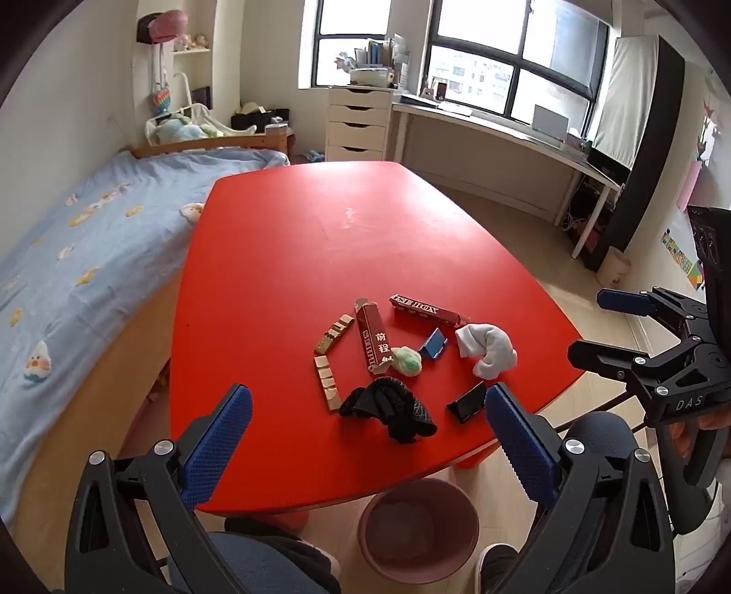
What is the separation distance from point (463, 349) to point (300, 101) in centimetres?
221.8

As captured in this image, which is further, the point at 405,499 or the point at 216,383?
the point at 405,499

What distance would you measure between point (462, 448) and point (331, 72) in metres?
2.513

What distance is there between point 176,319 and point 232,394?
10.24 inches

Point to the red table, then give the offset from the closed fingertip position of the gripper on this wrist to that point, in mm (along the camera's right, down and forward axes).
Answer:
(320, 257), offset (-68, -108, 256)

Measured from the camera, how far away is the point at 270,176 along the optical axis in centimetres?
60.6

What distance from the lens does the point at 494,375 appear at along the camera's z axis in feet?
0.821

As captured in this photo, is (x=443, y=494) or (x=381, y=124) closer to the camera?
(x=443, y=494)

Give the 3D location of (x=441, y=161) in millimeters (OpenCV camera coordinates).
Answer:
(525, -1080, 1800)

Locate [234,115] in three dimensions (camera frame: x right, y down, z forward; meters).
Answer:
(-1.008, -1.456, 1.562)

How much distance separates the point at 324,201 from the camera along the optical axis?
513 mm

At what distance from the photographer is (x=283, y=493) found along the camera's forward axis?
7.03 inches

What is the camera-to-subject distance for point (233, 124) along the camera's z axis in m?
1.580

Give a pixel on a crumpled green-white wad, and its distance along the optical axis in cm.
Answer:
(406,360), 25.8 cm

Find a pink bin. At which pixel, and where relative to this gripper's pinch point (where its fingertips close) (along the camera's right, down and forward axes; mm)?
(418, 531), offset (112, 462, 349)

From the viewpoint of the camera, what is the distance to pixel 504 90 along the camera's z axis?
1424 mm

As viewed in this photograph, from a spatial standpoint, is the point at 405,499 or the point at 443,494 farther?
the point at 405,499

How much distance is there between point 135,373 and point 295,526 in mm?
497

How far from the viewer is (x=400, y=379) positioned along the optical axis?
0.868 ft

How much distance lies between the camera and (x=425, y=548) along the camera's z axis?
1.451ft
